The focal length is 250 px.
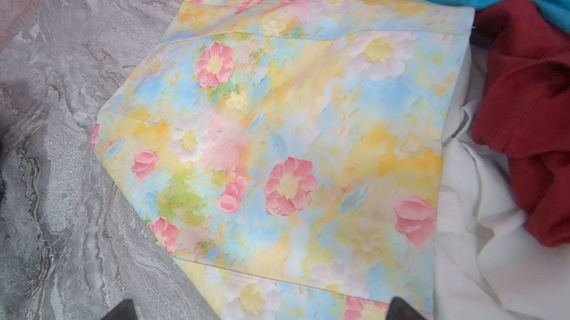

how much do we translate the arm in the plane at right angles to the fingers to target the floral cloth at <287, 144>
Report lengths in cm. 2.8 centimetres right and 0.3 centimetres up.
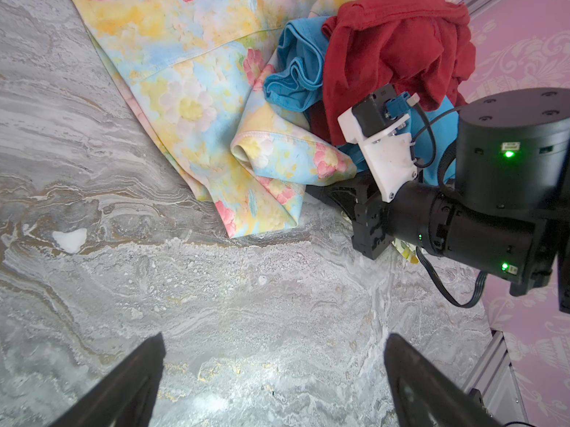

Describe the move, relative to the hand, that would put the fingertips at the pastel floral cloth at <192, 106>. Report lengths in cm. The move is 7.8 centimetres left, 6.2 centimetres up and 20.1 centimetres forward.
